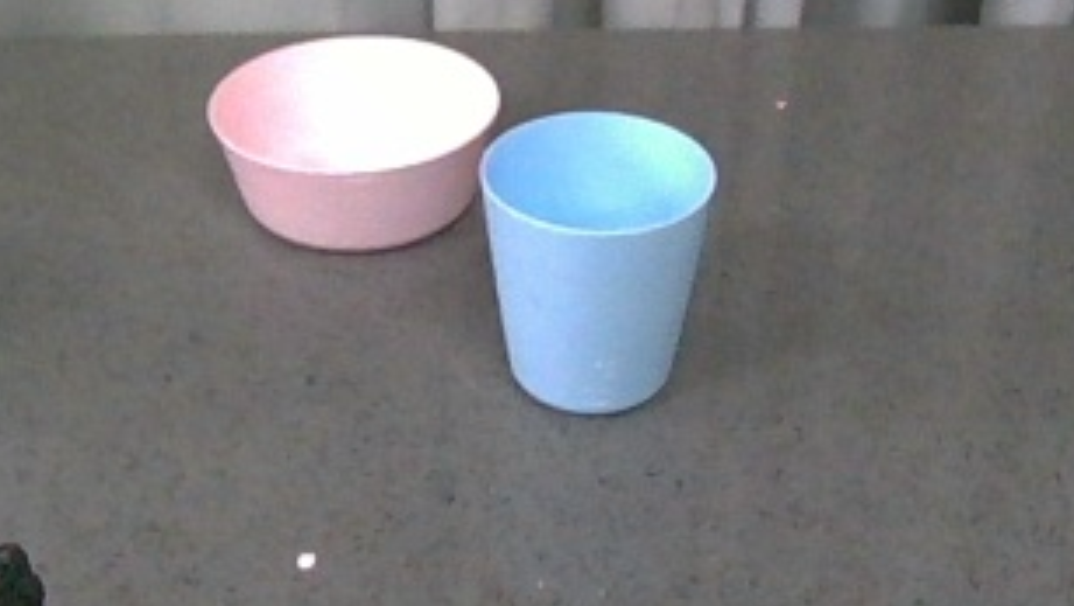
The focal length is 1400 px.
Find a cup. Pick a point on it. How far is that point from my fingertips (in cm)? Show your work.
Where the fingertips would meet: pixel (607, 578), depth ≈ 10.0 cm
Cup: pixel (592, 197), depth ≈ 49.8 cm
Ahead = object depth - fingertip depth = 49.8 - 10.0 = 39.8 cm
Right of the fingertips ≈ 2.6 cm
Down from the fingertips ≈ -4.6 cm
Straight-line distance = √(ahead² + right² + down²) = √(39.8² + 2.6² + (-4.6)²) = 40.1 cm
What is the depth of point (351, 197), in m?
0.544
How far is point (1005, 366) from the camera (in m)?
0.503
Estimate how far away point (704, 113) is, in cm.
66.9
